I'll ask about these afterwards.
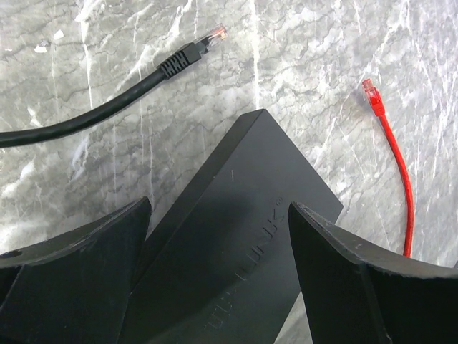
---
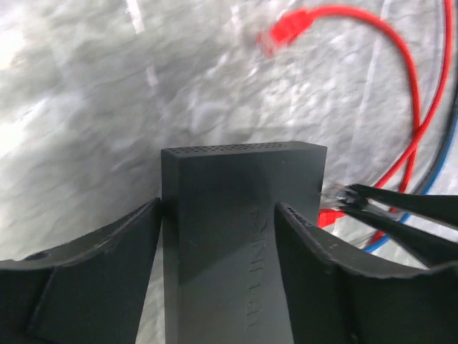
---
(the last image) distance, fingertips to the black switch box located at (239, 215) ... 1.3cm.
